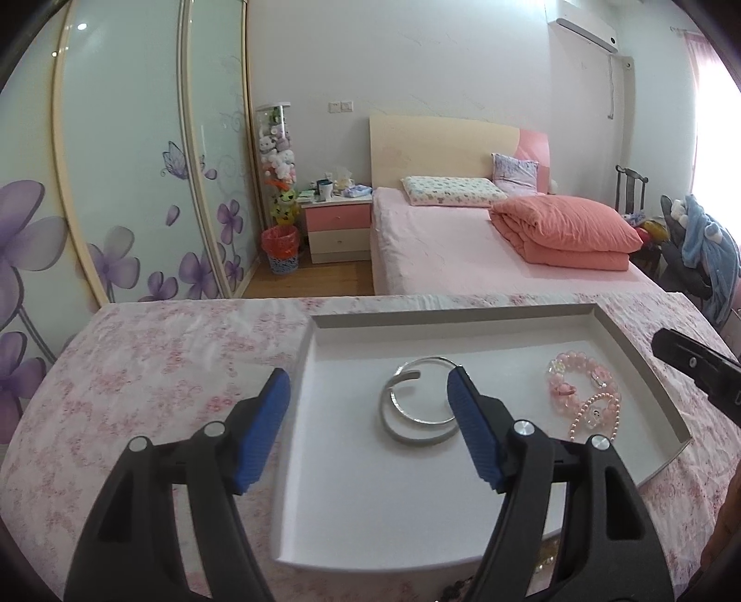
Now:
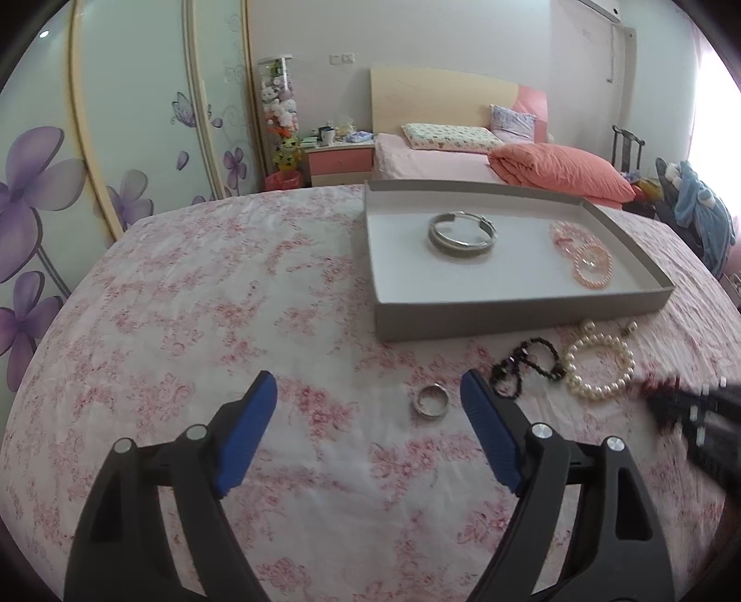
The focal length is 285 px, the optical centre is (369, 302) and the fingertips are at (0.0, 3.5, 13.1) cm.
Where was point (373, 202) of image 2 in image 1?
[322, 340]
